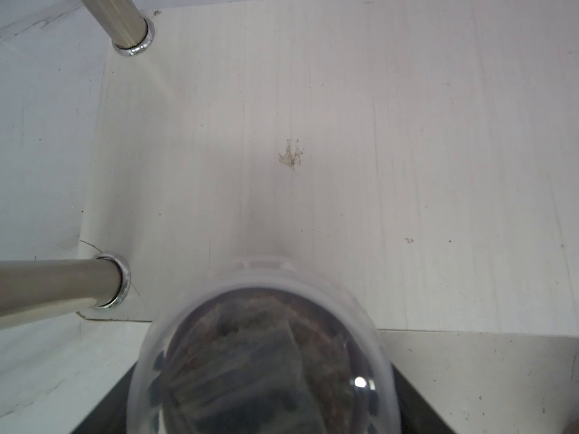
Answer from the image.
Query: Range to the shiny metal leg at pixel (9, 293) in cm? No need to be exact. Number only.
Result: 9
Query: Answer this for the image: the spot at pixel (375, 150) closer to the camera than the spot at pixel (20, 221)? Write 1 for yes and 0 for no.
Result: 1
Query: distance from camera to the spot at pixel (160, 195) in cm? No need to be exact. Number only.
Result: 16
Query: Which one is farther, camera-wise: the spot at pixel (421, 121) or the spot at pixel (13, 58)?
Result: spot at pixel (13, 58)
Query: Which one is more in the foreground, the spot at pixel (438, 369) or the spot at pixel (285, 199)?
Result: spot at pixel (285, 199)
